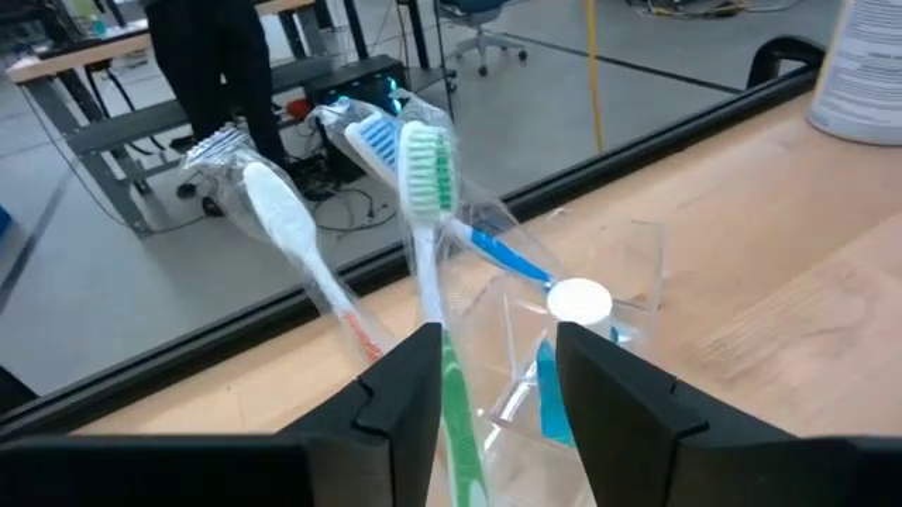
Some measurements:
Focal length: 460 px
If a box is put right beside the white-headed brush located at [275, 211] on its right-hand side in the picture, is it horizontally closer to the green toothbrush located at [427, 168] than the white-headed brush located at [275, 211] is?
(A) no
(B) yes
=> B
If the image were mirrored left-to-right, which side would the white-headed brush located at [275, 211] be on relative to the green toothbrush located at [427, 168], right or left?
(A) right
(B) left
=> A
